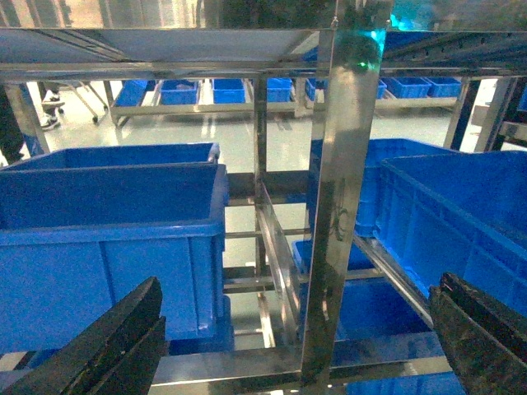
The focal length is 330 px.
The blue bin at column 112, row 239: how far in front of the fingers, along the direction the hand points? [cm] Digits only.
22.1
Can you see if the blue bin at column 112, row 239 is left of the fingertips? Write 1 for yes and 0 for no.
1
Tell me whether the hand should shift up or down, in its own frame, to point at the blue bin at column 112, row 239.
down
